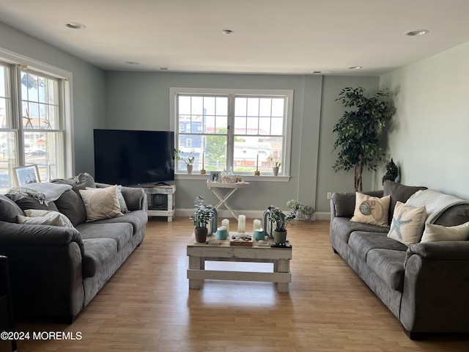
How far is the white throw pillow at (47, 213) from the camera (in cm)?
282.0
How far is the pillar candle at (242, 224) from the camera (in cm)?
340.0
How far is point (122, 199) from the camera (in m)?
4.145
